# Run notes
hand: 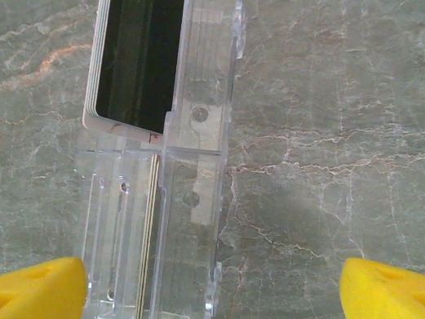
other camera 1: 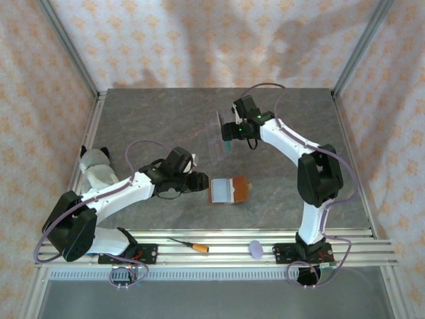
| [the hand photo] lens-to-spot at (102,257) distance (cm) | 21.0 |
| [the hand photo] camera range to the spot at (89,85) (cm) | 11.3 |
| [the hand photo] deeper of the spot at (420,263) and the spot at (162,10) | spot at (420,263) |
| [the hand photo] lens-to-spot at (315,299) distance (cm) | 18.9 |
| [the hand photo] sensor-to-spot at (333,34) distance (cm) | 19.9 |
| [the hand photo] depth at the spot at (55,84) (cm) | 22.6 |
